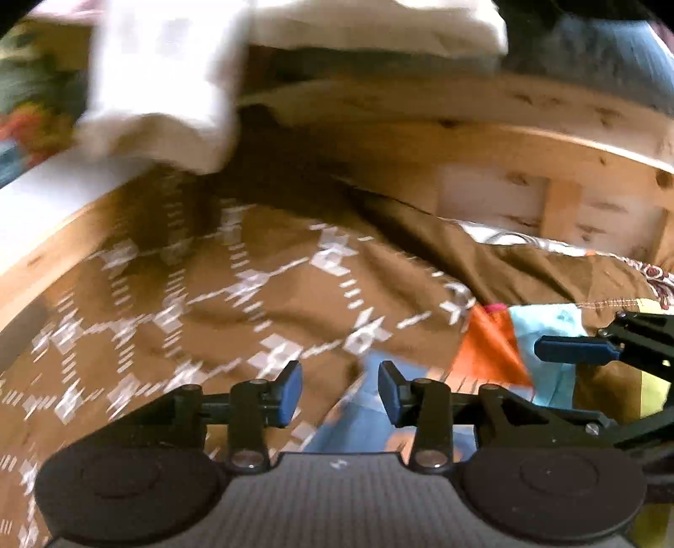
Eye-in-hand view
Can you tell how far pixel 265,55 is from the camera?
12.3in
How far away does pixel 305,375 sit from the point where this was shot?
8.5in
What's the distance from my viewpoint to pixel 563,305?
7.7in
Camera-to-pixel 264,370 range?
8.3in
What is the true 3D distance from pixel 563,305 to pixel 265,55?
17.1in
Report the depth value at pixel 231,318.
9.0in
